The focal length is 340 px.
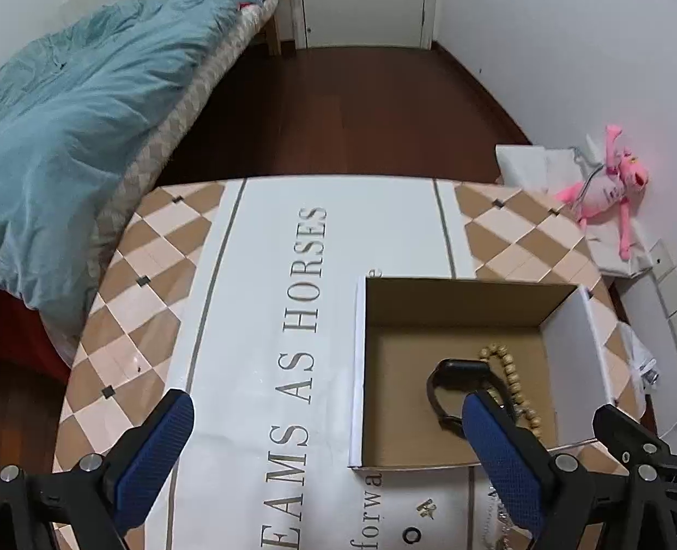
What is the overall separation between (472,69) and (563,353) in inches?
71.35

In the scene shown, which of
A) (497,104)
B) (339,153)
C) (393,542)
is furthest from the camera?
(497,104)

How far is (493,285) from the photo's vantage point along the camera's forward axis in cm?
22.0

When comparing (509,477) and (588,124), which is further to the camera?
(588,124)

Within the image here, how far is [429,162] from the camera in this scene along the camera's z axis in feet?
3.68

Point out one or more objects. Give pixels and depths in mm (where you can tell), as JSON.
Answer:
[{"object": "silver chain", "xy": [498, 530]}, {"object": "wooden bead bracelet", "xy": [509, 372]}, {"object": "black wristband", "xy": [454, 386], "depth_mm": 242}, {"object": "blue duvet", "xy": [51, 143]}, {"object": "small dark ring", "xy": [412, 534]}, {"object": "open cardboard box", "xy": [359, 361], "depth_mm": 185}]

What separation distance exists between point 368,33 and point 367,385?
92.82 inches

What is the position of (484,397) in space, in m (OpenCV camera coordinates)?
(0.049, 0.040, 0.099)

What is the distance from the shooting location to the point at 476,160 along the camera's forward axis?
114.0 cm

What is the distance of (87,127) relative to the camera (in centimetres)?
31.3

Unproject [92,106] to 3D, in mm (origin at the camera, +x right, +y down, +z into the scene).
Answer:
(-336, -243, 329)

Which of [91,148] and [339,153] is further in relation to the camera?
[339,153]

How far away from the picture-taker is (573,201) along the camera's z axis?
68.8 centimetres

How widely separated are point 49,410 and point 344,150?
50.70 inches

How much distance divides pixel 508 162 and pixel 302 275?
30.61 inches

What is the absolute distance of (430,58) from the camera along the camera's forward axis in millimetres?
1806

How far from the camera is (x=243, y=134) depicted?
123.9 cm

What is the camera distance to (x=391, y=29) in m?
1.81
